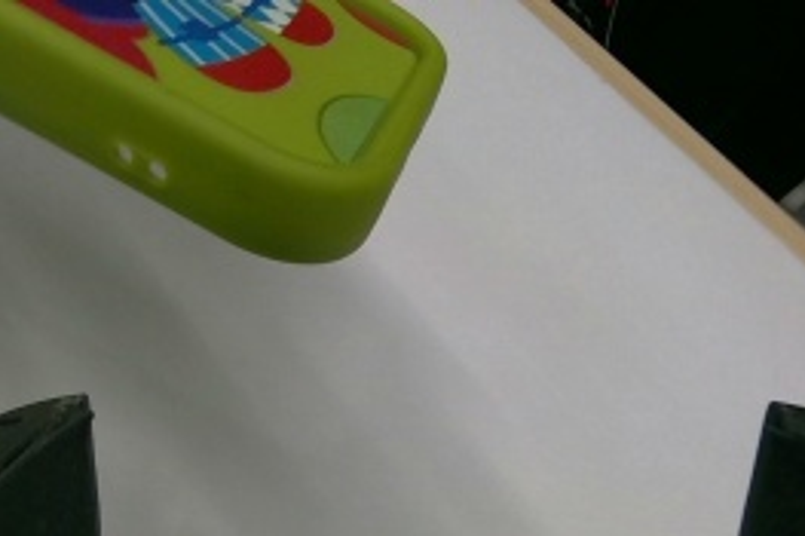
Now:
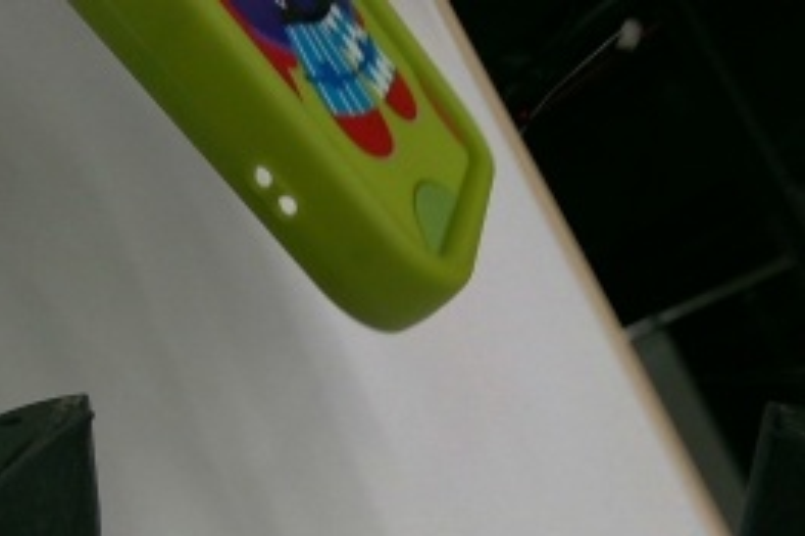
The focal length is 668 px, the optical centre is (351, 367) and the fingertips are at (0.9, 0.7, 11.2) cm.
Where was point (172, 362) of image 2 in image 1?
[208, 359]
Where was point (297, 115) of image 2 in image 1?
[125, 79]
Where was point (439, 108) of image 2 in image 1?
[367, 20]
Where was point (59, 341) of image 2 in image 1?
[94, 363]
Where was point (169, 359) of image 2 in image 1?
[204, 357]
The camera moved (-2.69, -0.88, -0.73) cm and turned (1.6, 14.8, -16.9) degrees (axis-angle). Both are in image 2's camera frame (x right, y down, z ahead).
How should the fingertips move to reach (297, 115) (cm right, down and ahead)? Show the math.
Match in image 1: (125, 79)
Lens distortion: small
Corrected for the turn = (125, 79) rotated by (-1.6, -14.8, 16.9) degrees = (24, -15)
Shift in x = 24 - 297 = -273 px
Pixels from centre = 24 - 351 = -327 px
Depth = (focal length × move right - pixels from centre × move ahead) / shift = (668 × (-2.69) - (-327) × (-0.73)) / (-273) = (-1796.92 - 238.71) / (-273) = -2035.63 / (-273) = 7.5 cm
Right of the camera = (x - centre x) × depth / focal length = (297 - 351) × 7.5 / 668 = -0.6 cm
Down from the camera = (y - centre y) × depth / focal length = (115 - 367) × 7.5 / 668 = -2.8 cm
From the fingertips = (right, down, depth) - fingertips = (-0.6, -2.8, 7.5) - (0.9, 0.7, 11.2) = (-1.5, -3.5, -3.7) cm
Between the fingers? no
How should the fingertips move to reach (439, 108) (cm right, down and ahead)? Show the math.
Match in image 1: (367, 20)
Lens distortion: small
Corrected for the turn = (367, 20) rotated by (-1.6, -14.8, 16.9) degrees = (294, 35)
Shift in x = 294 - 439 = -145 px
Pixels from centre = 294 - 351 = -57 px
Depth = (focal length × move right - pixels from centre × move ahead) / shift = (668 × (-2.69) - (-57) × (-0.73)) / (-145) = (-1796.92 - 41.61) / (-145) = -1838.53 / (-145) = 12.7 cm
Right of the camera = (x - centre x) × depth / focal length = (439 - 351) × 12.7 / 668 = 1.7 cm
Down from the camera = (y - centre y) × depth / focal length = (108 - 367) × 12.7 / 668 = -4.9 cm
From the fingertips = (right, down, depth) - fingertips = (1.7, -4.9, 12.7) - (0.9, 0.7, 11.2) = (0.8, -5.6, 1.5) cm
Between the fingers? no
